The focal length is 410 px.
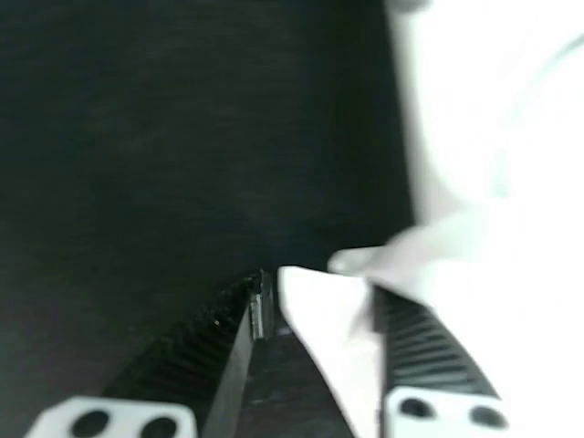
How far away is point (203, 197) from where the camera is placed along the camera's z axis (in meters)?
0.129

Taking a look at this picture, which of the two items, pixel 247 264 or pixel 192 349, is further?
pixel 247 264

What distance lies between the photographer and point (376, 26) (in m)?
0.106

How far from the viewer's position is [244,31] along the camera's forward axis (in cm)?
10.7

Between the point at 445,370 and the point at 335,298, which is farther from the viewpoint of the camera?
the point at 335,298

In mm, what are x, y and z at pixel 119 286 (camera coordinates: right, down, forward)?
(-59, 26, 146)

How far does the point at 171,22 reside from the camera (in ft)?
0.354

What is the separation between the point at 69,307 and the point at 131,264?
1.27 inches

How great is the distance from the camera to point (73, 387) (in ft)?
0.556

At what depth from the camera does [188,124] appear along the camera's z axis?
0.391 ft

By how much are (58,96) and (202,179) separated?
0.150ft

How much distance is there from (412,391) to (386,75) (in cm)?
7.7

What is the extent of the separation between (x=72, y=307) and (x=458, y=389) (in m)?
0.131

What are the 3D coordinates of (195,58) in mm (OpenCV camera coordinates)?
(-24, -41, 111)

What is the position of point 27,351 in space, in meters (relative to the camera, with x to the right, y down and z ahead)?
(-0.101, 0.054, 0.162)

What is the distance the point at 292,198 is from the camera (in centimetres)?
12.7

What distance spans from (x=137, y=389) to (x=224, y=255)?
60 mm

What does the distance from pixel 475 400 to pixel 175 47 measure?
0.351 ft

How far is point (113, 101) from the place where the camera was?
0.118 meters

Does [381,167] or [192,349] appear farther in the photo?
[381,167]

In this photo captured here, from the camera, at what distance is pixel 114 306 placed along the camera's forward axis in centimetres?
14.9
